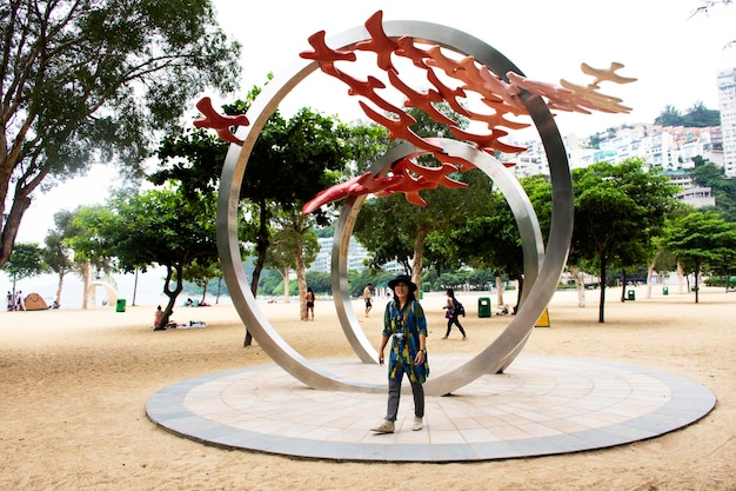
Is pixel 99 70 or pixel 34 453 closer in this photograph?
pixel 34 453

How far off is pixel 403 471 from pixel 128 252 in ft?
72.5

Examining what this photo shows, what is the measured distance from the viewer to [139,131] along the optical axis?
47.5 feet

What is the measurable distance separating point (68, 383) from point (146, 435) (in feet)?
17.2

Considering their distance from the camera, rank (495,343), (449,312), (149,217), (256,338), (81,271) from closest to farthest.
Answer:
1. (495,343)
2. (256,338)
3. (449,312)
4. (149,217)
5. (81,271)

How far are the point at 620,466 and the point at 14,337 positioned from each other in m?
23.7

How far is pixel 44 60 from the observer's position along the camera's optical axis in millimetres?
12344

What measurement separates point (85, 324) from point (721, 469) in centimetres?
3158

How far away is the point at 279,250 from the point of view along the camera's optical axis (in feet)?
138

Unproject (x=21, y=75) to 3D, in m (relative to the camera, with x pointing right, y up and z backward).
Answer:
(-8.41, 4.11, -12.62)

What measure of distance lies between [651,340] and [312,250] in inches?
1115

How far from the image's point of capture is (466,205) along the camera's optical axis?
23.3m

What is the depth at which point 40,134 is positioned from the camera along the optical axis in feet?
42.0

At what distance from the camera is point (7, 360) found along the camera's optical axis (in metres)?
13.8

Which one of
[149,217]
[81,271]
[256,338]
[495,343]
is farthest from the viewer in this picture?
[81,271]

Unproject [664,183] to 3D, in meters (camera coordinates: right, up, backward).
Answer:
(12.08, 2.54, -21.16)

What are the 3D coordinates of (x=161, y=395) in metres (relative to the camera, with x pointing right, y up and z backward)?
(-3.30, -2.39, -8.31)

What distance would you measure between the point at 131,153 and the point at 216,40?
13.3 ft

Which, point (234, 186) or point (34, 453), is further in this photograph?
point (234, 186)

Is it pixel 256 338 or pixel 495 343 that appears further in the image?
pixel 256 338

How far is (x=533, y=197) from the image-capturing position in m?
23.4

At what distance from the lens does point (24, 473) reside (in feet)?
16.2

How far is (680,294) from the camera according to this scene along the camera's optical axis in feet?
169
